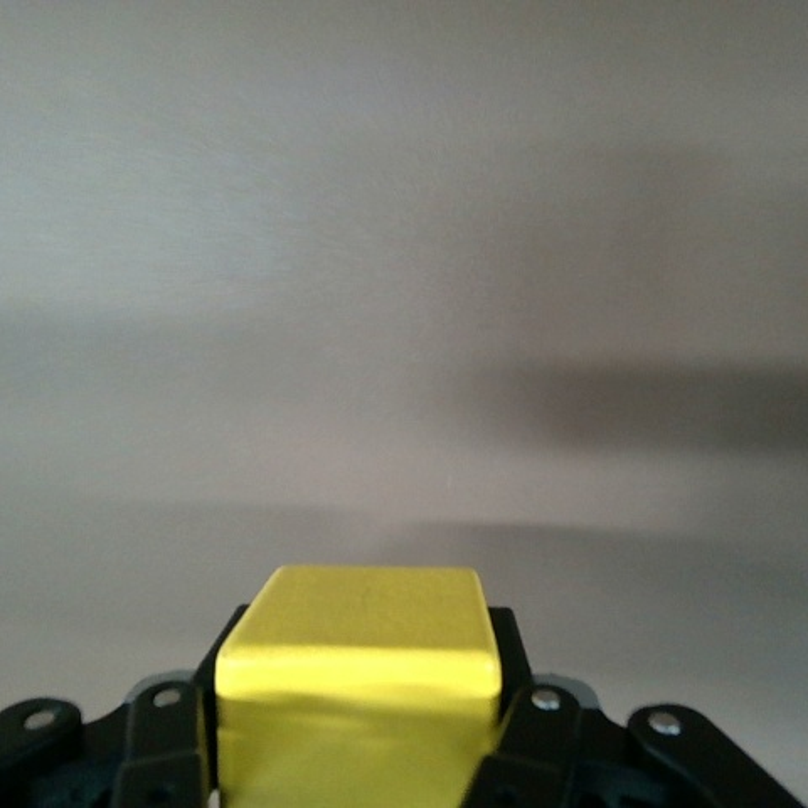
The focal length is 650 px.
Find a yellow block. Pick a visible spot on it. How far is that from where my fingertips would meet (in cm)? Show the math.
Where the fingertips would meet: at (378, 643), depth ≈ 16.4 cm
Yellow block: at (359, 672), depth ≈ 12.0 cm
Ahead = object depth − fingertip depth = 12.0 − 16.4 = -4.4 cm
Right of the fingertips ≈ -0.1 cm
Down from the fingertips ≈ -1.1 cm
Distance = √(ahead² + right² + down²) = √((-4.4)² + (-0.1)² + (-1.1)²) = 4.5 cm
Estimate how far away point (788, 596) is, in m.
0.231
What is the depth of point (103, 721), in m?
0.114
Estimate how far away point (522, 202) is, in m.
0.214
